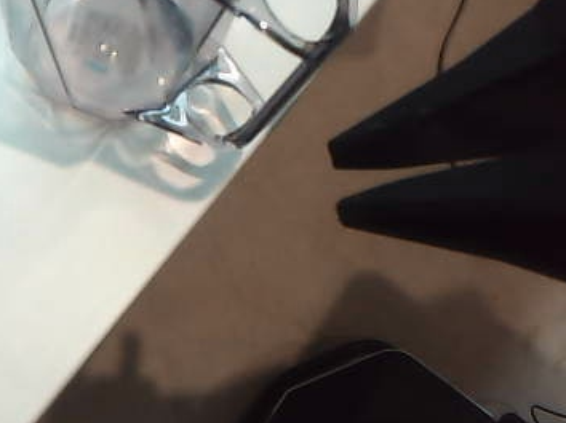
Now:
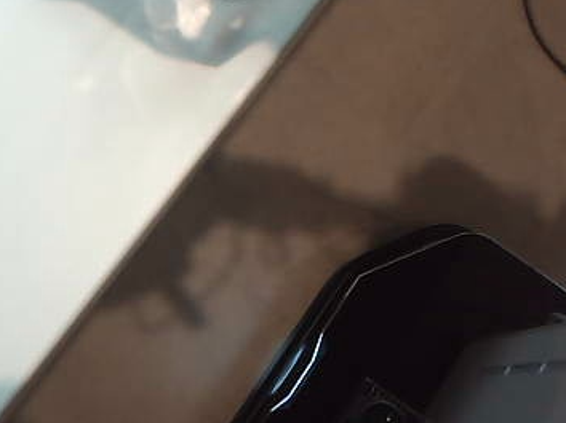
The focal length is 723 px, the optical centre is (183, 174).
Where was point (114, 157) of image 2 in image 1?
[58, 299]
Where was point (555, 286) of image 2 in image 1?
[472, 405]
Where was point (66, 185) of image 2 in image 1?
[11, 326]
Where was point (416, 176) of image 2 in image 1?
[342, 291]
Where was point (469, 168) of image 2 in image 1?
[391, 285]
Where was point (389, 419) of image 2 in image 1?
out of view
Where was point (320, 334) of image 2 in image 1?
out of view
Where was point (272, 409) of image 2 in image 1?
out of view
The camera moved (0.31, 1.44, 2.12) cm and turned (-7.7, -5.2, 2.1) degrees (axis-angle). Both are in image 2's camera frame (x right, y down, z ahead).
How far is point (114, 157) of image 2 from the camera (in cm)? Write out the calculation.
In image 1: (58, 299)
Lens distortion: small
Without the rotation = (58, 299) rotated by (7.7, 5.2, -2.1) degrees = (129, 203)
Parallax in y = 203 - 157 = 46 px
Pixels from centre = 203 - 174 = 29 px
Depth = (focal length * move down - pixels from centre * move ahead) / parallax = (723 * 1.44 - 29 * 2.12) / 46 = (1041.12 - 61.48) / 46 = 979.64 / 46 = 21.3 cm
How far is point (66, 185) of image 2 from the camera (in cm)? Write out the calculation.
In image 1: (11, 326)
Lens distortion: small
Without the rotation = (11, 326) rotated by (7.7, 5.2, -2.1) degrees = (85, 230)
Parallax in y = 230 - 185 = 45 px
Pixels from centre = 230 - 174 = 56 px
Depth = (focal length * move down - pixels from centre * move ahead) / parallax = (723 * 1.44 - 56 * 2.12) / 45 = (1041.12 - 118.72) / 45 = 922.4 / 45 = 20.5 cm
